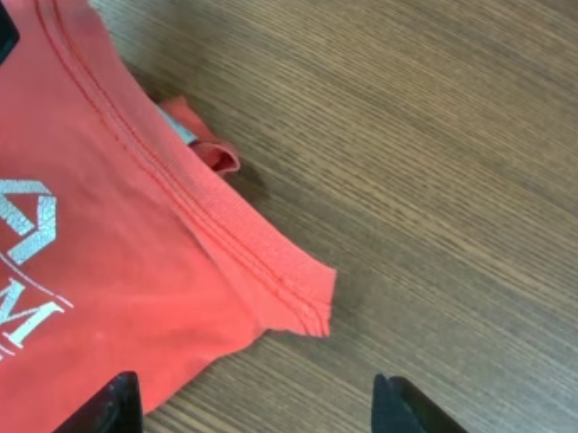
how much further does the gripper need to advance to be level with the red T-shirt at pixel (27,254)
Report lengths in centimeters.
The red T-shirt at pixel (27,254) is 14cm ahead.
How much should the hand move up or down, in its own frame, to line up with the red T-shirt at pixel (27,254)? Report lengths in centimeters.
The gripper should go 5cm down.
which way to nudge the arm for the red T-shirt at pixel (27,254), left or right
Left, no doubt.
